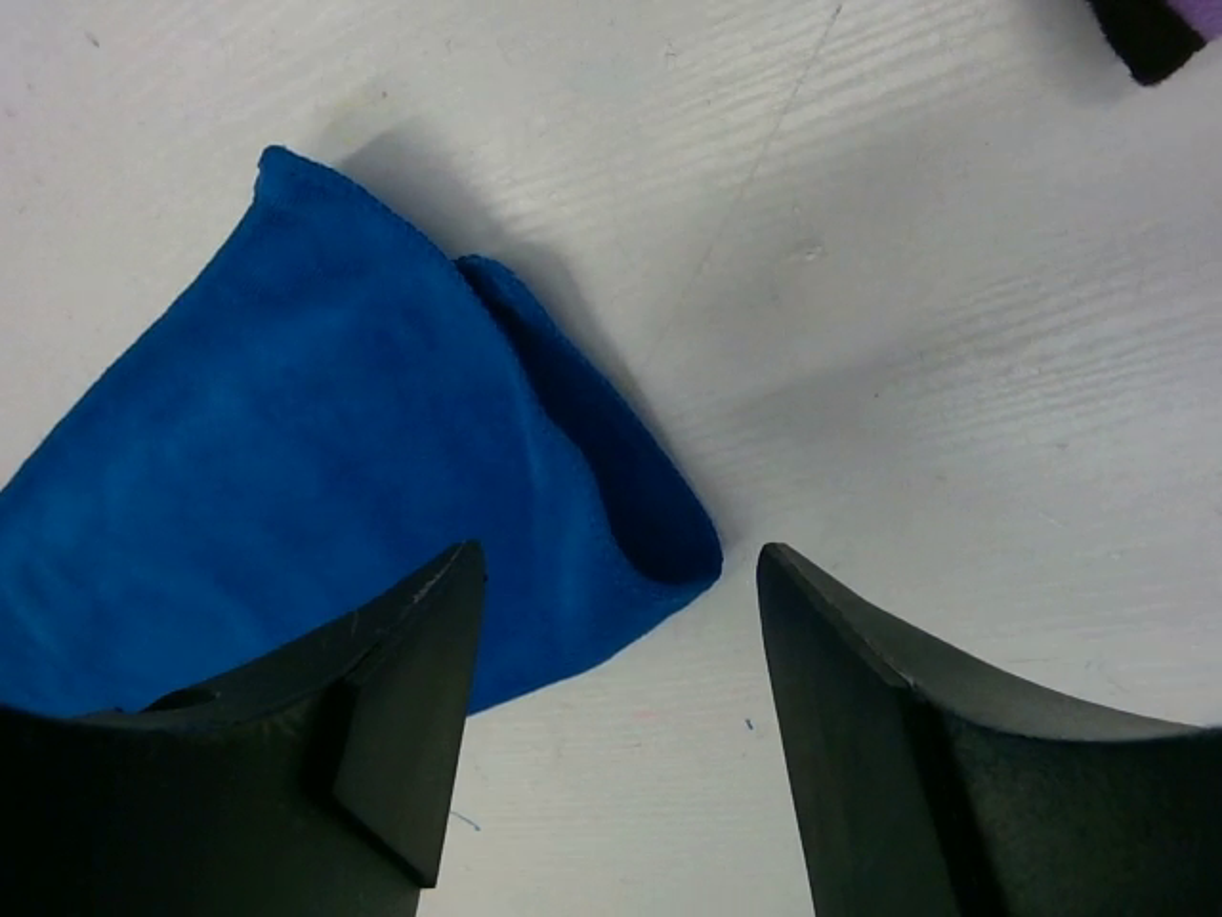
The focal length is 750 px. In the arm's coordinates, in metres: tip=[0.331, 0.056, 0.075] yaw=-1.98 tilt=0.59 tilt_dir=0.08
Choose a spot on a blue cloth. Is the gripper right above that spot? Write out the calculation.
Blue cloth: at (354, 402)
Where the gripper would land: (692, 456)
Gap right in the picture ≈ -0.106 m
Gap up in the picture ≈ 0.008 m
Picture right, in the arm's axes = (cos(yaw), sin(yaw)) = (cos(-1.98), sin(-1.98)) = (-0.398, -0.917)
Picture up, in the arm's axes = (-sin(yaw), cos(yaw)) = (0.917, -0.398)
Move = gap right × picture right + gap up × picture up = -0.106 × (-0.398, -0.917) + 0.008 × (0.917, -0.398) = (0.050, 0.094) m
Target = tip + move = (0.331, 0.056) + (0.050, 0.094) = (0.381, 0.150) m
Length of the move = √(0.050² + 0.094²) = 0.106 m
Lined up (within 0.02 m)? 0.106 ≥ 0.02, so no
